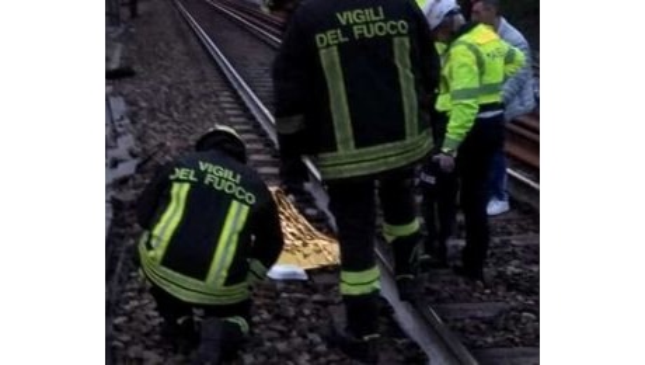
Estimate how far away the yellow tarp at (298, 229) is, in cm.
977.5
